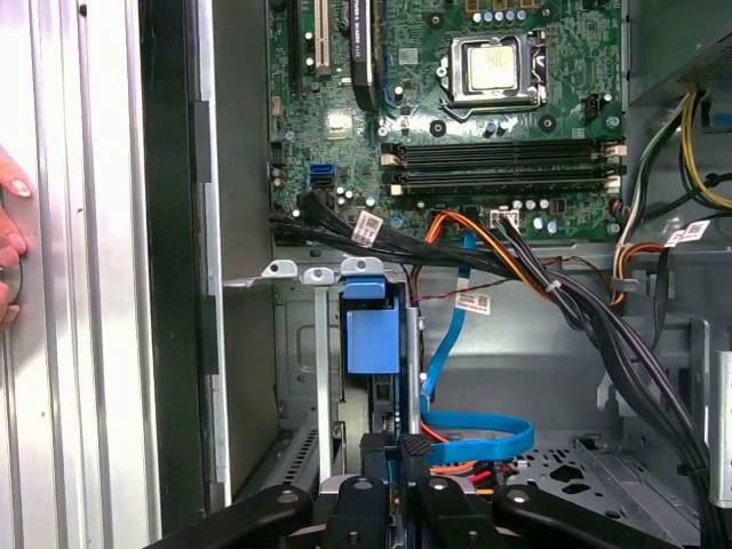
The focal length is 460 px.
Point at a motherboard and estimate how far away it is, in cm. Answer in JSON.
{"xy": [415, 109], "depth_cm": 32.0}
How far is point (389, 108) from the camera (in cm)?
32.1
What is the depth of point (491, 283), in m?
0.280
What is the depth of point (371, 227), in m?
0.254
